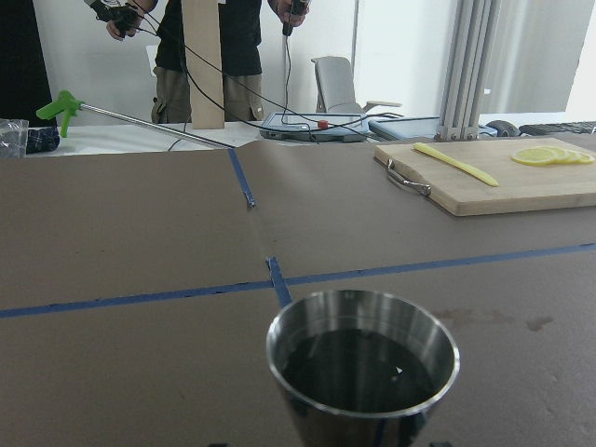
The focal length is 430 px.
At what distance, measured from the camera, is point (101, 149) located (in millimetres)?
1061

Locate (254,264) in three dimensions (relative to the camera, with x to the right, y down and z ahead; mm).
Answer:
(-38, 33, 374)

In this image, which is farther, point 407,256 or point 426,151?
point 426,151

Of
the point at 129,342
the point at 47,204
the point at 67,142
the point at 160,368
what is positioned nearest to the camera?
the point at 160,368

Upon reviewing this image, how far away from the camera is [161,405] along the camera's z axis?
23.6 centimetres

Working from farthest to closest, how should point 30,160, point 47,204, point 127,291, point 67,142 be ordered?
point 67,142 > point 30,160 > point 47,204 > point 127,291

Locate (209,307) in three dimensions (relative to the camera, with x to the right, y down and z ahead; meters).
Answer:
(-0.065, 0.060, 0.316)

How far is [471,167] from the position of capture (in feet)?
1.84

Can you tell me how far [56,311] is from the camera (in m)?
0.31

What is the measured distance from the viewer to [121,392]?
244 millimetres

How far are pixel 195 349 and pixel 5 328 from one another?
0.13 m

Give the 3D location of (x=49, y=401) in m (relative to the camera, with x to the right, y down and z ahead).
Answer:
(-0.137, 0.097, 0.237)

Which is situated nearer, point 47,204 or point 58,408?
point 58,408

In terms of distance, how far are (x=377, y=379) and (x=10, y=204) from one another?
493mm

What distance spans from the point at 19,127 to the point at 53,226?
0.64 meters

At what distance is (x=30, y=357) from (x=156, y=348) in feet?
0.25

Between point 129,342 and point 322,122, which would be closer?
point 129,342

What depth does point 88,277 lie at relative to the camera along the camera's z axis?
0.35 meters

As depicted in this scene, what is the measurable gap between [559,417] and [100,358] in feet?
0.88

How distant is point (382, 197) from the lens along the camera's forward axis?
0.52m

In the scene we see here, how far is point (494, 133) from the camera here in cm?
114.7

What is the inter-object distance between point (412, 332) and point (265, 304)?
0.673 ft

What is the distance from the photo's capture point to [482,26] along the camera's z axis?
0.68 meters
